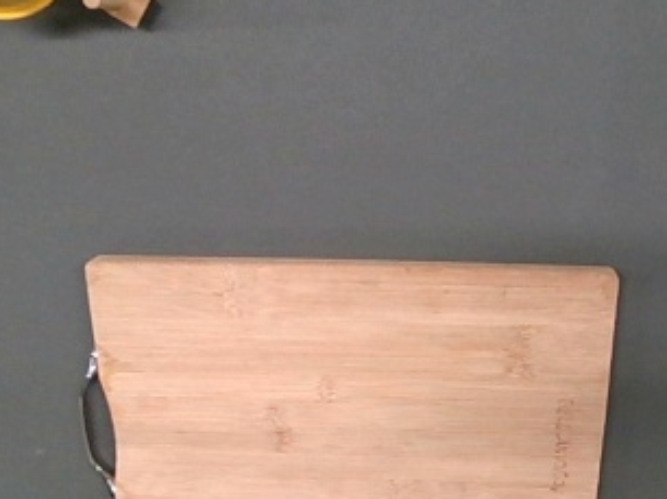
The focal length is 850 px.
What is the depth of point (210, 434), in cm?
56.2
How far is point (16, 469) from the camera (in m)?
0.592
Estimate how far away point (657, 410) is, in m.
0.557
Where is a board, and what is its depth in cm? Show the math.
Position in the image: (356, 426)
Edge pixels: (112, 420), (603, 432)
Apparent span = sqrt((603 - 112)**2 + (432 - 420)**2) = 491 px
Real span ~ 32.4 cm
Distance from the camera = focal length * real span / apparent span = 850 * 32.4 / 491 = 56.1 cm
